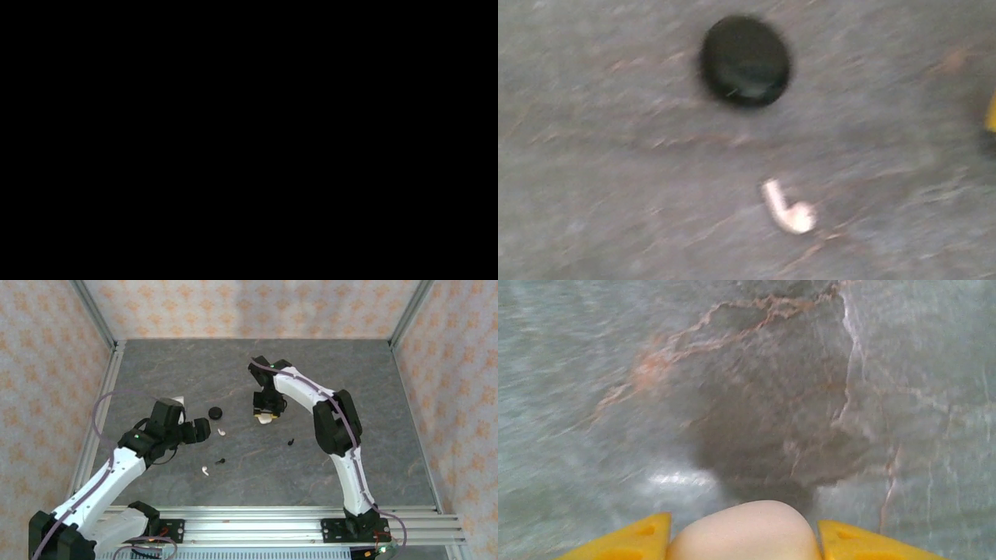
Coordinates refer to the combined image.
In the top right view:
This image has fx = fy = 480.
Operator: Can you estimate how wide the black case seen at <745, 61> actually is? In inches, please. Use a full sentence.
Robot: The width across the black case seen at <745, 61> works out to 1.9 in.
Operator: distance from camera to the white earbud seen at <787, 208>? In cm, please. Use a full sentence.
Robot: The depth of the white earbud seen at <787, 208> is 25.4 cm.
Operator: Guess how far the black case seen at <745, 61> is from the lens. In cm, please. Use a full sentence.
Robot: The camera is separated from the black case seen at <745, 61> by 23.9 cm.
